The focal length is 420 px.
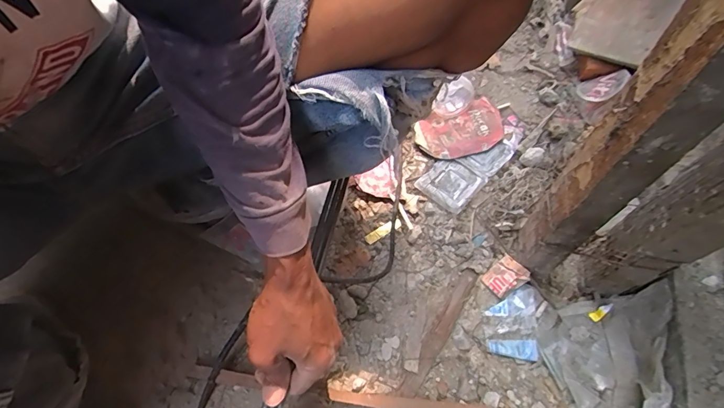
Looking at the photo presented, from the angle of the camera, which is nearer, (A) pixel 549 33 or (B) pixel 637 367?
(B) pixel 637 367

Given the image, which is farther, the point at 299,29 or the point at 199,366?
the point at 199,366

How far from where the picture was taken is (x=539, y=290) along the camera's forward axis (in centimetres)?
55.9

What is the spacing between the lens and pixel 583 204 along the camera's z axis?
39.9cm

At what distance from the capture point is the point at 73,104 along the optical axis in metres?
0.34

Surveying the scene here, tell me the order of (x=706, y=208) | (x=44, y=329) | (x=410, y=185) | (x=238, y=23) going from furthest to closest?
1. (x=410, y=185)
2. (x=44, y=329)
3. (x=706, y=208)
4. (x=238, y=23)

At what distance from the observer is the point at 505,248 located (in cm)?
59.3

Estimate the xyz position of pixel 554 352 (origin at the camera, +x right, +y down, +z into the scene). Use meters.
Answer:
(0.246, 0.190, 0.531)

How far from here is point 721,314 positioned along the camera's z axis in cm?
44.9

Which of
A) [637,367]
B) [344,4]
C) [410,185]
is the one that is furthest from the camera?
[410,185]

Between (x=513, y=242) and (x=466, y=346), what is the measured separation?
16.5 cm

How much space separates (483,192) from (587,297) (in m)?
0.20

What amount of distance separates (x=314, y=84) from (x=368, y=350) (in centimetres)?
34.6

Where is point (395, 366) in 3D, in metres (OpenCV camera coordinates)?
(0.042, 0.203, 0.520)

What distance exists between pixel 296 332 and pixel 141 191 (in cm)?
26.7

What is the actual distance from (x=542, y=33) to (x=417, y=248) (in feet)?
1.56

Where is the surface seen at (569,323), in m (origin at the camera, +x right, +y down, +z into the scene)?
(0.270, 0.155, 0.540)

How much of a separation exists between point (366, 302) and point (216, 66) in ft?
1.22

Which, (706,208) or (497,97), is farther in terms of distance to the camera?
(497,97)

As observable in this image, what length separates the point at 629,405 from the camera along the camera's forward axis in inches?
19.01

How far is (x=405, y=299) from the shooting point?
56.2cm

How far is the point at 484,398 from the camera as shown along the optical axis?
1.685 ft

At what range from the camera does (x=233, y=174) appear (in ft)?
1.07
